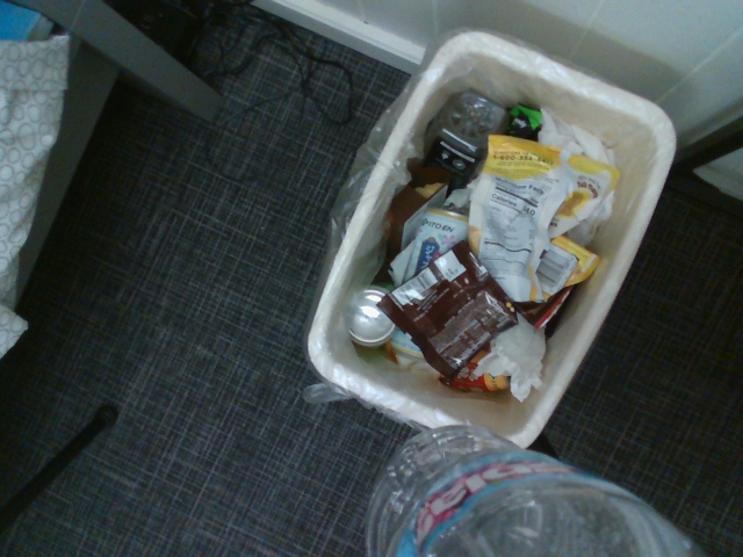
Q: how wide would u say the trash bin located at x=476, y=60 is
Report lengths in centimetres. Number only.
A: 23.9
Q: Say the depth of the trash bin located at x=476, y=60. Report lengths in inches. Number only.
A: 23.0
